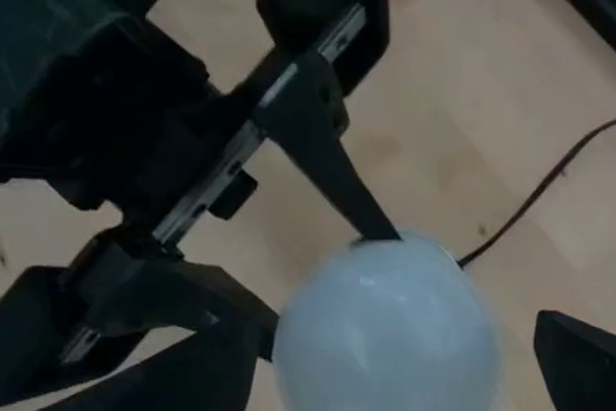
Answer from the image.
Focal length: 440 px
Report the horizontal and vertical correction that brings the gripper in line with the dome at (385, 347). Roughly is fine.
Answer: left by 0 cm; down by 1 cm
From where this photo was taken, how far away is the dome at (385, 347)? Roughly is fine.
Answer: 12 cm
